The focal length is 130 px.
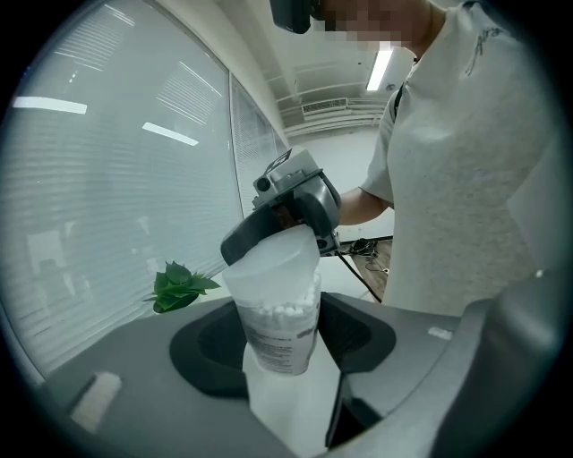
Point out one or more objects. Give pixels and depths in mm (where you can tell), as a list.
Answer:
- cotton swab container [276,308]
- small green plant [179,285]: 202 mm
- translucent lid [274,254]

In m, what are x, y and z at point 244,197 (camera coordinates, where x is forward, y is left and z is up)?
(0.895, 0.285, 0.218)

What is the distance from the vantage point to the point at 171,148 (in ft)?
1.272

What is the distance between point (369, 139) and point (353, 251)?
2607 mm

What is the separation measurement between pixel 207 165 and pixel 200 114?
0.294 metres

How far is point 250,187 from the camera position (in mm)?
980

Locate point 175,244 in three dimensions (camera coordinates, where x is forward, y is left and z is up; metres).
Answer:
(0.409, 0.405, -0.058)

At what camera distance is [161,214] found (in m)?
0.367

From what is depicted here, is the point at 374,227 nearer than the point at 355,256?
No

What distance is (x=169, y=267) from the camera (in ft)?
0.840

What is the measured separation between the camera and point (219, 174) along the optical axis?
26.55 inches

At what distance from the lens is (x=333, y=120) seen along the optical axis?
2230mm

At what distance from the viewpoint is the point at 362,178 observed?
2669 millimetres

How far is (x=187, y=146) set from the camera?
18.24 inches

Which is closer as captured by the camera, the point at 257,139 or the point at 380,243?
the point at 257,139

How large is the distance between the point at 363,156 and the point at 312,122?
135.4cm

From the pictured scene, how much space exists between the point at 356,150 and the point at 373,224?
5.760 ft

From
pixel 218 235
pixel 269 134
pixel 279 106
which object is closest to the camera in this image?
pixel 218 235
